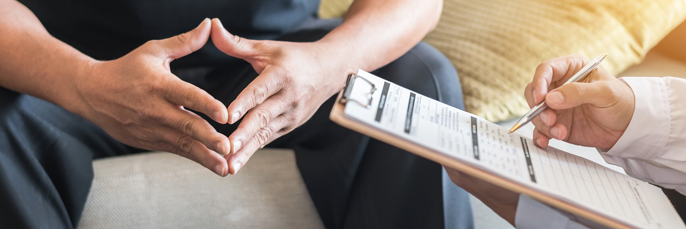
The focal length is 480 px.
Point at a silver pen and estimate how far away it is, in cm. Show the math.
Location: (573, 79)
Edges: (509, 132), (606, 53)
Apparent span = sqrt((606 - 509)**2 + (132 - 53)**2) = 125 px
Physical span ~ 13.0 cm
Depth = focal length * physical span / apparent span = 480 * 13.0 / 125 = 49.9 cm
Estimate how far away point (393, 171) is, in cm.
62.9
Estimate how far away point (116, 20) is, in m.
0.641
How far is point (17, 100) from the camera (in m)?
0.589
